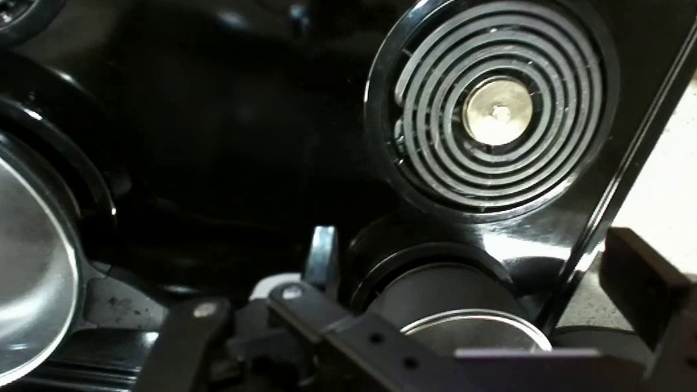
Question: At what distance from the camera does the coil burner located at (498,112) appear?
Answer: approximately 0.429 m

Question: Is the surface at (205,87) further back in the scene than the surface at (671,232)? Return a boolean.
Answer: false

Question: How far away from the viewer does the surface at (227,372) sit?
Answer: approximately 0.108 m

Question: Work out how far the surface at (249,304) is from the camera's viewpoint.
Answer: approximately 0.122 m

Question: For my depth test, please say which of the surface at (164,37) and the surface at (361,353) is the farther object.
Answer: the surface at (164,37)

Question: How far do you reckon the coil burner located at (498,112) is from the surface at (227,372)?
Answer: approximately 0.376 m

Question: How far into the scene is the surface at (677,43), counting from the camera?
Answer: approximately 0.418 m

